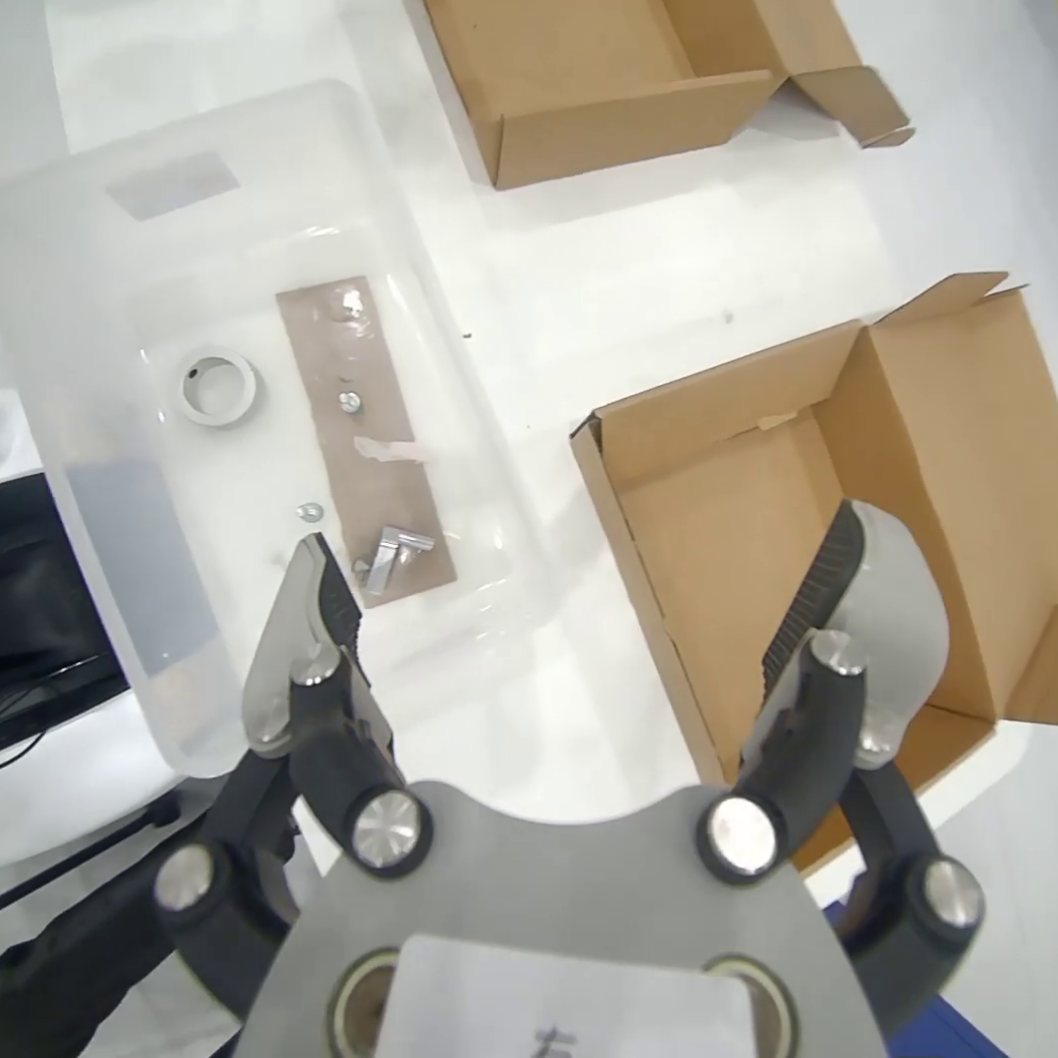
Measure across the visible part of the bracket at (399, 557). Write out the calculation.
Actual size ≈ 4.6 cm
Edge pixels: (383, 593), (411, 531)
Size in pixels = √((411 - 383)² + (593 - 531)²) = 68 px
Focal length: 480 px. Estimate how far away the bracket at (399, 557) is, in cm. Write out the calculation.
Distance from the camera = focal length × actual size / size in pixels = 480 × 4.6 / 68 = 32.5 cm
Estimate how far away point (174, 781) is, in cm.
59.9
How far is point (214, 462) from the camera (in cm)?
29.3
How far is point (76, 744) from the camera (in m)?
0.547
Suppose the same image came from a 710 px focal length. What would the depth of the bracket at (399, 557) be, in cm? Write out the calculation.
Distance from the camera = focal length × actual size / size in pixels = 710 × 4.6 / 68 = 48.0 cm
